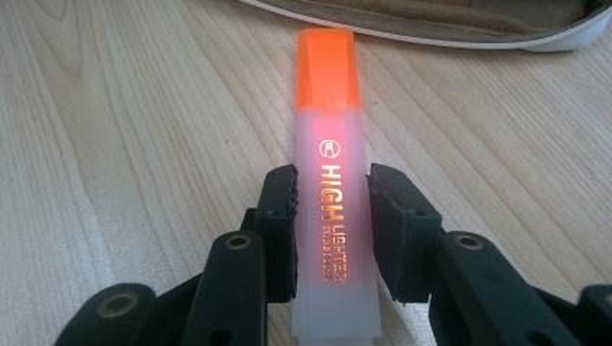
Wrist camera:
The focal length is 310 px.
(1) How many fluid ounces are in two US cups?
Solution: 16 fluid ounces
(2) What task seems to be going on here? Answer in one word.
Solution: Grasping
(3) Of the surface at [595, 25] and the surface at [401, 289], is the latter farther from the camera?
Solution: Nope.
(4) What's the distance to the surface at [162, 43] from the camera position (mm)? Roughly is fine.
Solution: 142
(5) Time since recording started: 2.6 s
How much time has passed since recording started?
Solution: 2.6 seconds have passed since recording started.
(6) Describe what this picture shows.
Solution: A black two-fingered gripper has its jaws on either side of a highlighter with an orange cap, on a light wood-grain surface, with part of a beige item with a white rim behind it.
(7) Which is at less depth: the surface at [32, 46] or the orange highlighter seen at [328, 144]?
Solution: orange highlighter seen at [328, 144]
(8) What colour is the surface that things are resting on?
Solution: The surface is a light beige wood colour.
